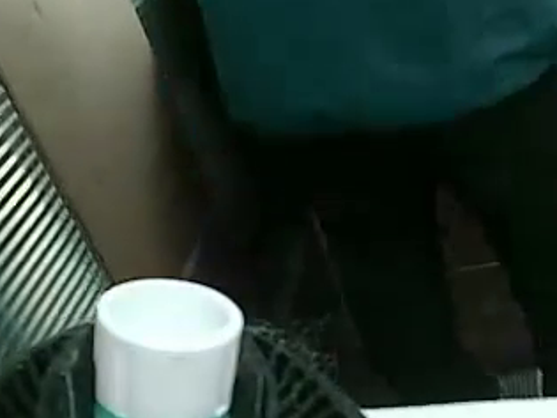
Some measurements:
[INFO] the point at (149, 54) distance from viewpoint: 131.6 centimeters.
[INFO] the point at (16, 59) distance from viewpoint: 101.0 centimeters.
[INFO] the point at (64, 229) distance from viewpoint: 107.9 centimeters.
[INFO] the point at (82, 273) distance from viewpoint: 110.4 centimeters.
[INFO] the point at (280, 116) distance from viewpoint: 90.9 centimeters.
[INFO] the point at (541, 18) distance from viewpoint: 80.5 centimeters.
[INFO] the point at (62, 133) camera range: 108.3 centimeters.
